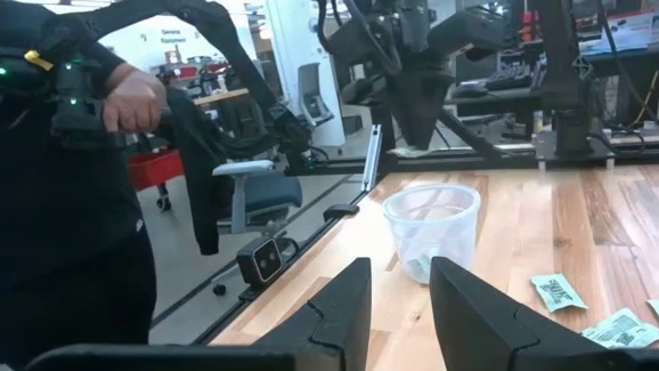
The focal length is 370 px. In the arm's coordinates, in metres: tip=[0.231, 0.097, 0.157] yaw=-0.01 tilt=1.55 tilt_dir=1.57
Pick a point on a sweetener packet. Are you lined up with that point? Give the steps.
Sweetener packet: at (619, 331)
Spot straight below the gripper: below the image
Gap right in the image ≈ 0.171 m
Gap up in the image ≈ 0.141 m
Image right, in the arm's axes = (cos(yaw), sin(yaw)) = (cos(-0.01), sin(-0.01)) = (1.000, -0.010)
Image up, in the arm's axes = (-sin(yaw), cos(yaw)) = (0.010, 1.000)
Move = gap right × image right + gap up × image up = 0.171 × (1.000, -0.010) + 0.141 × (0.010, 1.000) = (0.172, 0.139) m
New position = tip + move = (0.231, 0.097) + (0.172, 0.139) = (0.403, 0.236) m
Length of the move = √(0.172² + 0.139²) = 0.221 m
Lined up (within 0.02 m)? 0.221 ≥ 0.02, so no
